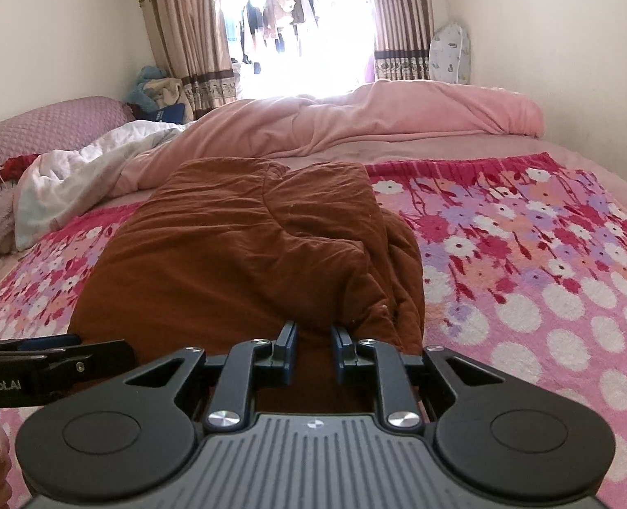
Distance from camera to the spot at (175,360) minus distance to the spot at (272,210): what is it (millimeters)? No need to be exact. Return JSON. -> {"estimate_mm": -143}
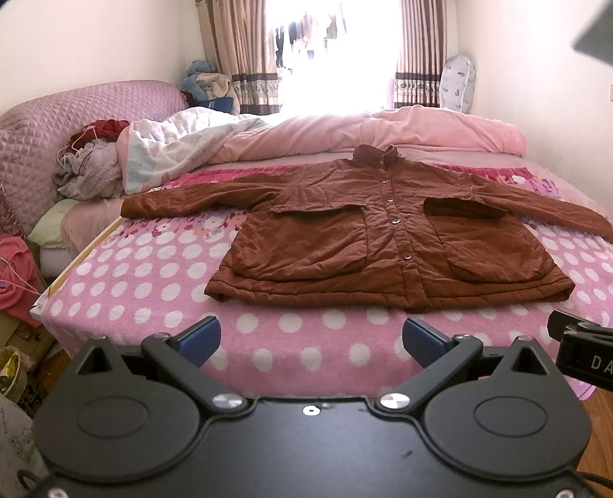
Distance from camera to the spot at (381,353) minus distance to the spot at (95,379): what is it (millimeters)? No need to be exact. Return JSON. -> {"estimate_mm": 255}
